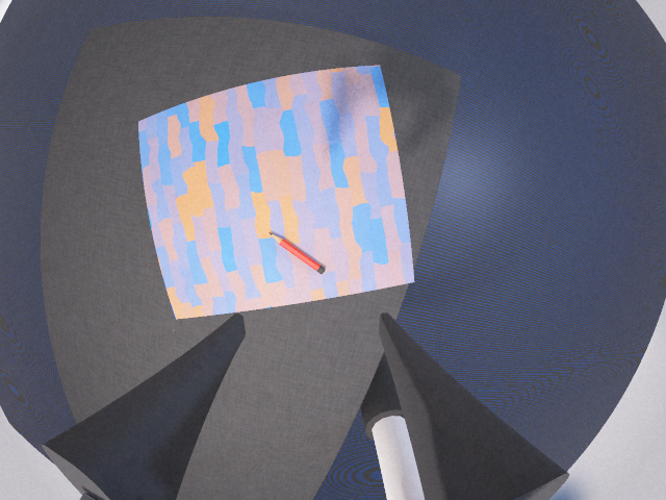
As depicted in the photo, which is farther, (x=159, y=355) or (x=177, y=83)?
(x=159, y=355)

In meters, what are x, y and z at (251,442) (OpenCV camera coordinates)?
(-0.163, 0.382, 0.432)

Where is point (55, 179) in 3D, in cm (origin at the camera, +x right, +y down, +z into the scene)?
(-53.1, -13.4, 31.5)

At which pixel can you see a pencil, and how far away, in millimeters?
[299,254], 357 millimeters

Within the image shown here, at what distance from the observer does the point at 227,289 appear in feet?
1.214

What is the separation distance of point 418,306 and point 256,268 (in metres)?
1.066

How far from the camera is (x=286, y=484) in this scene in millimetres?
467

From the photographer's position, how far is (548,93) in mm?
1078

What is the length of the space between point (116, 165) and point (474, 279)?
1.441 meters

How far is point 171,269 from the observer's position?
36.0 cm

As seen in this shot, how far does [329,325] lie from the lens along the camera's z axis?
0.389m

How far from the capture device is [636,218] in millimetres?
1275

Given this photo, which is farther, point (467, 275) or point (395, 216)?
point (467, 275)

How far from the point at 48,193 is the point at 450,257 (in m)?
1.450

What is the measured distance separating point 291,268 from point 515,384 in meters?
1.924

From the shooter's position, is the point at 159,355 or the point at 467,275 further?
the point at 467,275

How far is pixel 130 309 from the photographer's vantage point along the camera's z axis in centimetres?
36.9

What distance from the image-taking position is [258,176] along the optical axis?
34.4 cm
